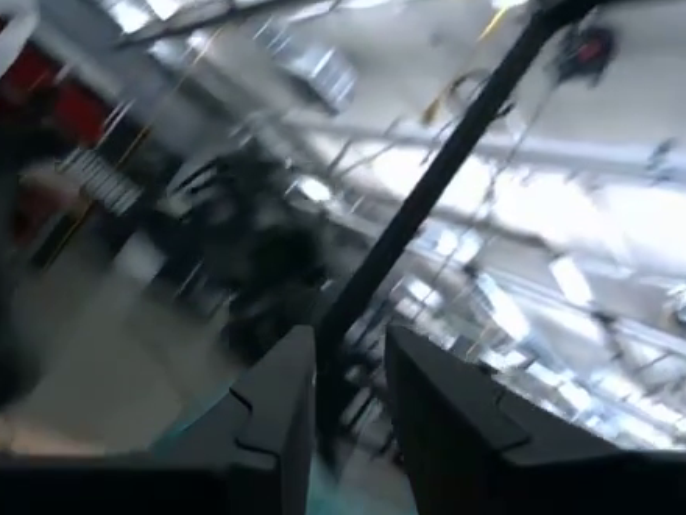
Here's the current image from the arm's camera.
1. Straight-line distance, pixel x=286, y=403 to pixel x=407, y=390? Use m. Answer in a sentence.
As the crow flies, pixel x=286, y=403 to pixel x=407, y=390 is 0.03 meters.
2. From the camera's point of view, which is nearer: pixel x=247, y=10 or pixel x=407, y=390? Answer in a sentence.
In the depth comparison of pixel x=247, y=10 and pixel x=407, y=390, the closer one is pixel x=407, y=390.
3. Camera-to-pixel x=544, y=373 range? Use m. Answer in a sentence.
The photo places pixel x=544, y=373 at a depth of 5.28 meters.
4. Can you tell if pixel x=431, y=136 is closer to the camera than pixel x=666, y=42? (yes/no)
no
